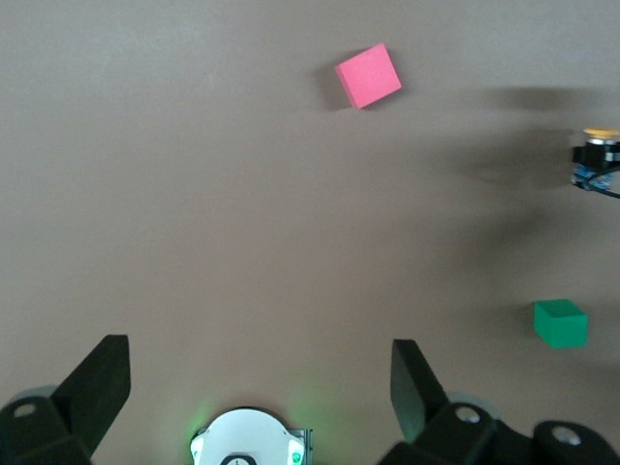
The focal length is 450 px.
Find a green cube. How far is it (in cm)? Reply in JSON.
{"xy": [559, 322], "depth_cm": 63.0}
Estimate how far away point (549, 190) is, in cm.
63.3
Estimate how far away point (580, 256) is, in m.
0.656
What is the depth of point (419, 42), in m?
0.590
